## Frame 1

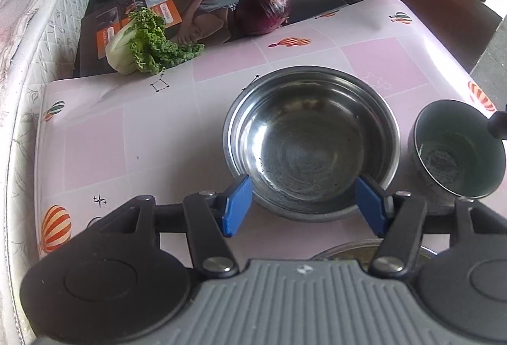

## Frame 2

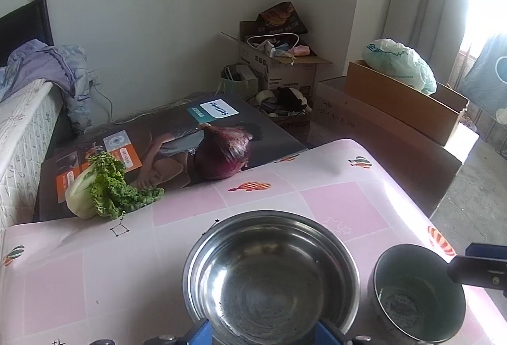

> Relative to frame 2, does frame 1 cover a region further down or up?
down
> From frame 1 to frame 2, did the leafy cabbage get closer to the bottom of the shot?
yes
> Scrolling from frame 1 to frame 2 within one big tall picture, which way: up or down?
up
